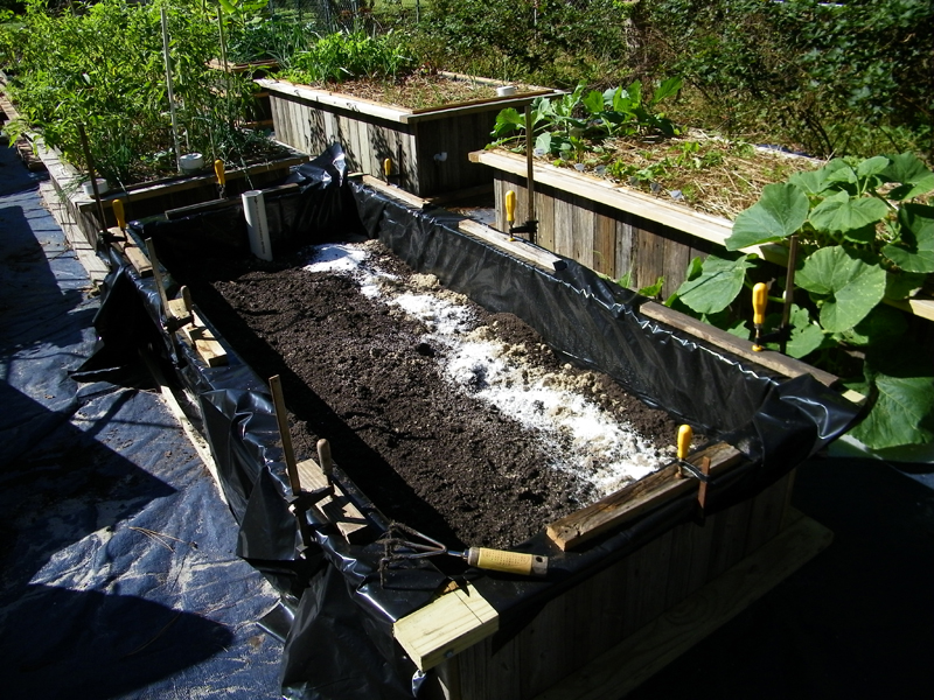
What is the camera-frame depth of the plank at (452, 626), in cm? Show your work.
Opposite edges: (405, 651), (489, 603)
Actual span across the line of sight ~ 17.5 cm
Span in pixels = sqrt((489 - 405)**2 + (651 - 603)**2) = 97 px
Focal length ~ 760 px
Depth = focal length * actual span / span in pixels = 760 * 17.5 / 97 = 137.1 cm
